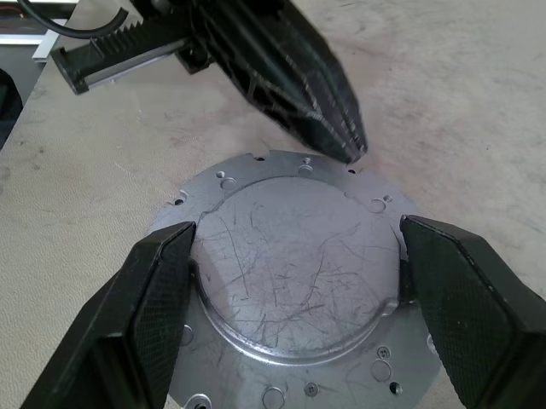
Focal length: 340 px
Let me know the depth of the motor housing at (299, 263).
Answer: around 0.09 m
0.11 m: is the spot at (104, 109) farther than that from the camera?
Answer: yes
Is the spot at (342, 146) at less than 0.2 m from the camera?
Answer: yes
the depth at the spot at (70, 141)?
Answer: around 0.16 m
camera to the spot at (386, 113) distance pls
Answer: around 0.18 m
